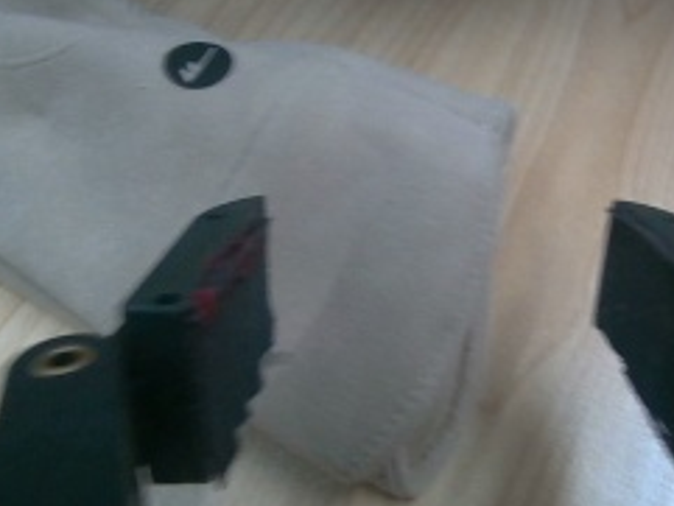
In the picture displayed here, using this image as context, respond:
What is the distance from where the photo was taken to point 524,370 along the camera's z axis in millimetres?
124

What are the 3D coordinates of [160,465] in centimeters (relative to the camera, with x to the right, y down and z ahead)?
(-2.1, 2.6, 7.6)

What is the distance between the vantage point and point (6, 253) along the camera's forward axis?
14.1 centimetres

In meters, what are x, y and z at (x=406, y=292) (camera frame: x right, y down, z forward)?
(0.014, 0.008, 0.123)

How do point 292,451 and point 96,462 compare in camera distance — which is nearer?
point 96,462

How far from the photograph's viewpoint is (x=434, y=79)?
0.162 metres

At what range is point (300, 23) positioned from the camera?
0.620 ft

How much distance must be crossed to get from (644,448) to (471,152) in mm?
67

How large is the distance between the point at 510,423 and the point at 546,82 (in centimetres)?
9.5

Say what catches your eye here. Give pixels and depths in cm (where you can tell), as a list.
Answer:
- small round dark badge (197,62)
- cuff (404,308): 12.3 cm

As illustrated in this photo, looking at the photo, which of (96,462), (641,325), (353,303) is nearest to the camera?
(96,462)

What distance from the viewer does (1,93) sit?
15.3cm

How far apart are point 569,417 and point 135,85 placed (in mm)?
116

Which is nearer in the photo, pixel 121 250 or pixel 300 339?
pixel 300 339

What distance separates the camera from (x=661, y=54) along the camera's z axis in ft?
0.535

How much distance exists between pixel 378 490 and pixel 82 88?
11.2 cm

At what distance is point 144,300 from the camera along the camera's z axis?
7.1cm

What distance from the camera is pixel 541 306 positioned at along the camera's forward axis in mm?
131
